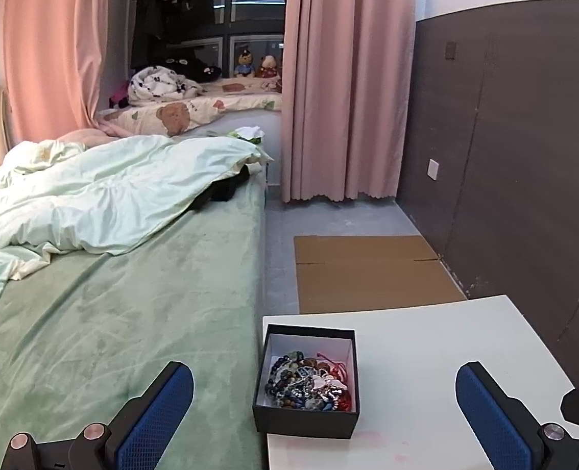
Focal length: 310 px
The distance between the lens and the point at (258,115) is 1708 mm.
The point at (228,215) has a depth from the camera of 781 mm.
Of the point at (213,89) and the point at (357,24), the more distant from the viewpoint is the point at (213,89).
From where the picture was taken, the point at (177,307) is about 478 mm away.
